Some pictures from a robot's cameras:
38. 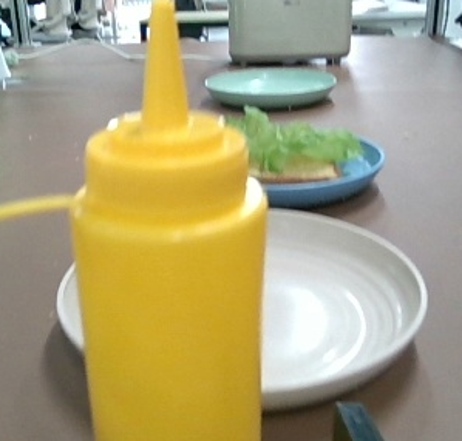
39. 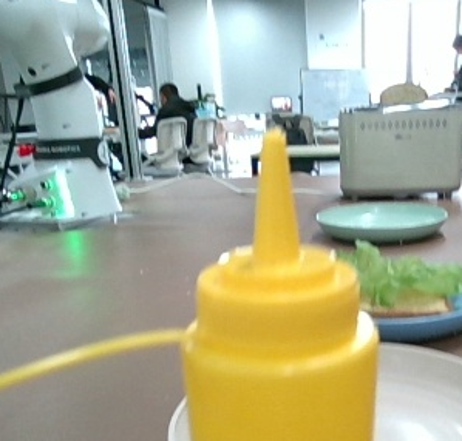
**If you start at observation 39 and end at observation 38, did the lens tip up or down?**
down

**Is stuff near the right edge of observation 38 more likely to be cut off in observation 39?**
yes

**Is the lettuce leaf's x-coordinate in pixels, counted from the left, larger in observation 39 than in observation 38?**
yes

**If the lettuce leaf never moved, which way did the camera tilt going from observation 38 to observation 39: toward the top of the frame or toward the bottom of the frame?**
toward the top of the frame

